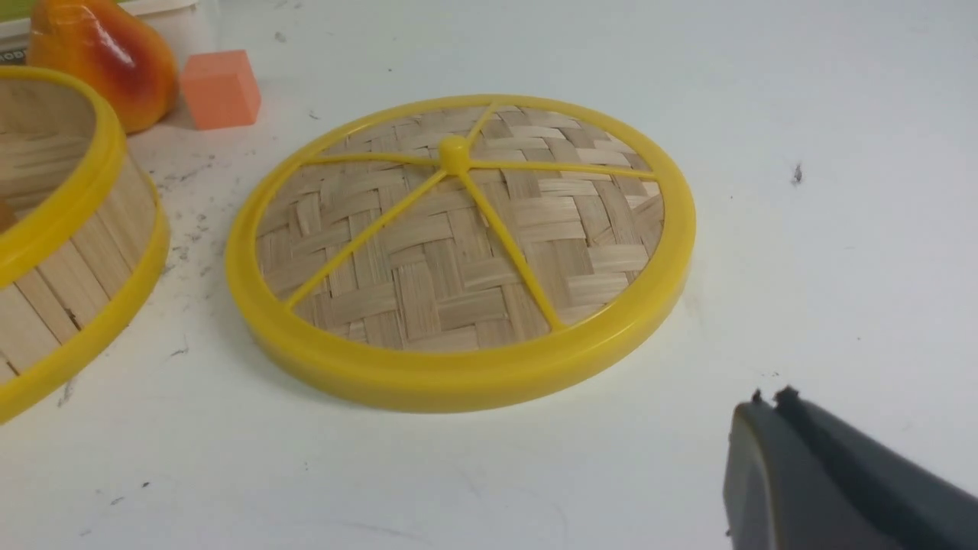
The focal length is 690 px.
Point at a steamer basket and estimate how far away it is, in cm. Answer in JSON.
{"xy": [460, 245], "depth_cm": 29.9}
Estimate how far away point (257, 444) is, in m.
0.27
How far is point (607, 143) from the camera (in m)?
0.35
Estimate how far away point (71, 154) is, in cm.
37.7
